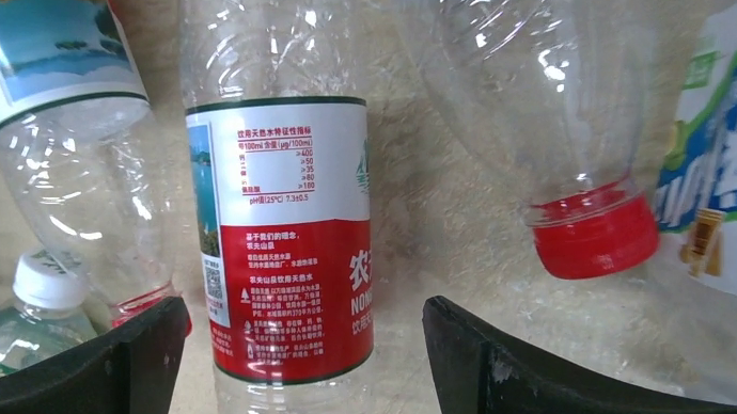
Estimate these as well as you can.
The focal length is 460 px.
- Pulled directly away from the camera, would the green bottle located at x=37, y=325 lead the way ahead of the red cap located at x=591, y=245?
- yes
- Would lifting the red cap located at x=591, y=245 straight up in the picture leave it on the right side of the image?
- yes
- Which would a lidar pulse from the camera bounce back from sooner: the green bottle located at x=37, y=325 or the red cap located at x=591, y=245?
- the red cap
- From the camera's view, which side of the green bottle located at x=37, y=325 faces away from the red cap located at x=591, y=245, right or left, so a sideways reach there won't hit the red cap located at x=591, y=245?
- left
